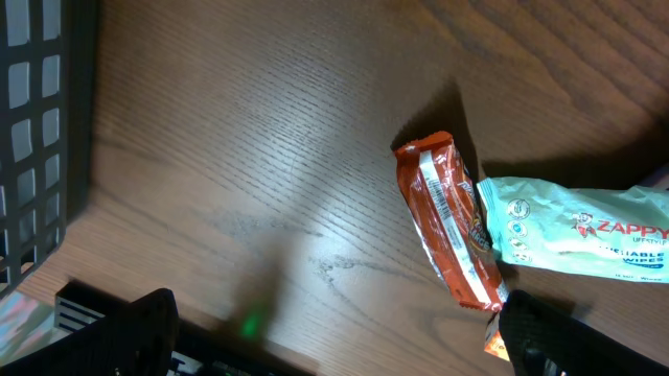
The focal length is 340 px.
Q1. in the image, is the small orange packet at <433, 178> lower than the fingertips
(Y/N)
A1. N

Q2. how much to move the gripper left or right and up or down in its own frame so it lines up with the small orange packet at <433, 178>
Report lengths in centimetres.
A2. right: 6.6; down: 2.4

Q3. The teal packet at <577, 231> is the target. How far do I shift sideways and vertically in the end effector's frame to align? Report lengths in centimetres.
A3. right: 15.6; down: 4.8

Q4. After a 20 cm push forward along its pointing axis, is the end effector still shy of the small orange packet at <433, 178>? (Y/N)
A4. N

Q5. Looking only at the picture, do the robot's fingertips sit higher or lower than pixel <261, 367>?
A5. higher

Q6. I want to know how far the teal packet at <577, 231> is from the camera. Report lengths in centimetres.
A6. 21.7

